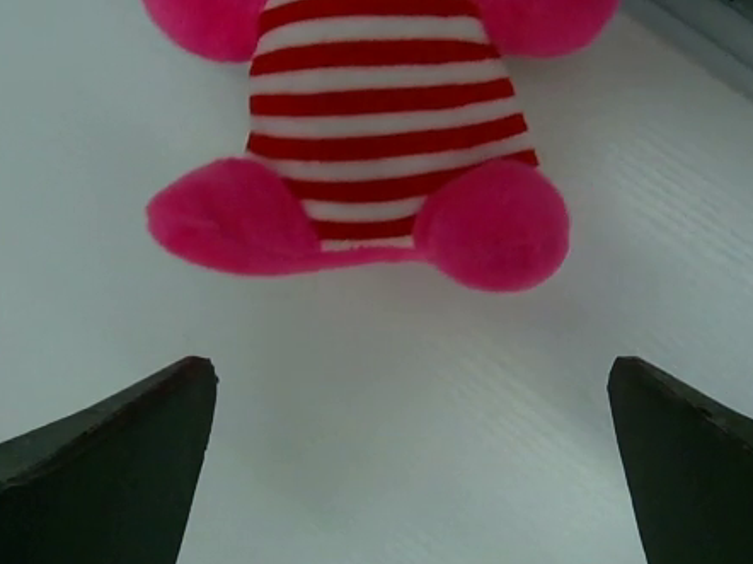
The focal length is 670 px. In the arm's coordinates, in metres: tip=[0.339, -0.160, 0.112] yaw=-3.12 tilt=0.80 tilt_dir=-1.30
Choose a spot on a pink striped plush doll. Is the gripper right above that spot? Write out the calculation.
Pink striped plush doll: at (377, 0)
Where the gripper would land: (480, 308)
Gap right in the picture ≈ -0.016 m
Gap up in the picture ≈ 0.087 m
Picture right, in the arm's axes = (cos(yaw), sin(yaw)) = (cos(-3.12), sin(-3.12)) = (-1.000, -0.022)
Picture up, in the arm's axes = (-sin(yaw), cos(yaw)) = (0.022, -1.000)
Move = gap right × picture right + gap up × picture up = -0.016 × (-1.000, -0.022) + 0.087 × (0.022, -1.000) = (0.018, -0.087) m
Target = tip + move = (0.339, -0.160) + (0.018, -0.087) = (0.357, -0.247) m
Distance to move = √(0.018² + (-0.087)²) = 0.089 m
Lined up (within 0.02 m)? 0.089 ≥ 0.02, so no
